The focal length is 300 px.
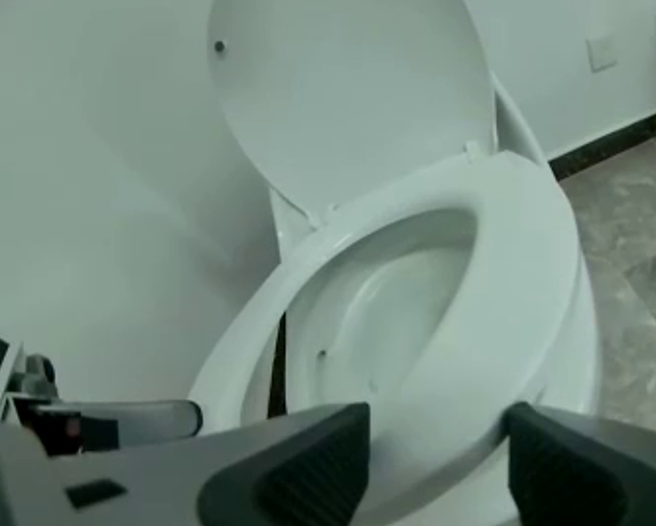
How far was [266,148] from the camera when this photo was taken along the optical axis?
456 millimetres

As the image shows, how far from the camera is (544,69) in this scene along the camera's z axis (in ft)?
1.694

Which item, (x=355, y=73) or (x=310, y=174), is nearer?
(x=355, y=73)

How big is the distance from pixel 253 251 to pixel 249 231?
0.268ft

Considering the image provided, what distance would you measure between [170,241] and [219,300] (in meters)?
0.220

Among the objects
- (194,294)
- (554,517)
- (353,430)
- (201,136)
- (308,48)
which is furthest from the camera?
(194,294)

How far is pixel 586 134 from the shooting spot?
0.597 m

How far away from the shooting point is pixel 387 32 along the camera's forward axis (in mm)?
310

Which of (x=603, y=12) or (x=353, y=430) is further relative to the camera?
(x=603, y=12)

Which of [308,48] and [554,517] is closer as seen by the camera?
[554,517]

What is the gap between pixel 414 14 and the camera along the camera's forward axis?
281mm

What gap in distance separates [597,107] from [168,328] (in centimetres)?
129.4

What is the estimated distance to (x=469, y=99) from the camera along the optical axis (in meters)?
0.311

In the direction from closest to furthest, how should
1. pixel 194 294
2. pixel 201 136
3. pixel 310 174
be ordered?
pixel 310 174, pixel 201 136, pixel 194 294

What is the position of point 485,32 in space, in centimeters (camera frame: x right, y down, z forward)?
(31.0, -52.8, 49.9)

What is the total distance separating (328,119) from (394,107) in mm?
97

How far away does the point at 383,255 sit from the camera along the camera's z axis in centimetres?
44.3

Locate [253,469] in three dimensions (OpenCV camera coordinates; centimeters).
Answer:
(-1.8, 4.1, 5.6)

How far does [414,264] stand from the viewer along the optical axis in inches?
17.82

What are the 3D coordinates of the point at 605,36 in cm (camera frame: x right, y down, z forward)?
(62.6, -58.7, 40.5)

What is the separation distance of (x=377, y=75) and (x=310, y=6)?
0.126 meters

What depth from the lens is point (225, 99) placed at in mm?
427

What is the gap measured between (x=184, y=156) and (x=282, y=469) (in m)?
0.911
